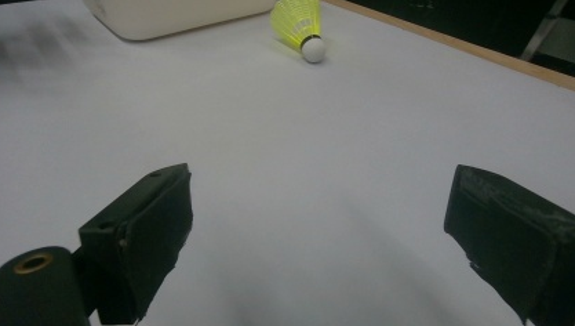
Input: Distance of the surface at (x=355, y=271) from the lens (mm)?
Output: 171 millimeters or so.
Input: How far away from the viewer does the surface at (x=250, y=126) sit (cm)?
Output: Maybe 26.0 centimeters.
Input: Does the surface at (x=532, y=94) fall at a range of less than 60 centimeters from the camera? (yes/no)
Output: Yes
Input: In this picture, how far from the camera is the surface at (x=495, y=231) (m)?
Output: The surface at (x=495, y=231) sits about 0.070 meters away.
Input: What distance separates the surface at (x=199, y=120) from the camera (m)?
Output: Its depth is about 0.262 meters.
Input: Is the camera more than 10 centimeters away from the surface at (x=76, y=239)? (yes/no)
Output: Yes
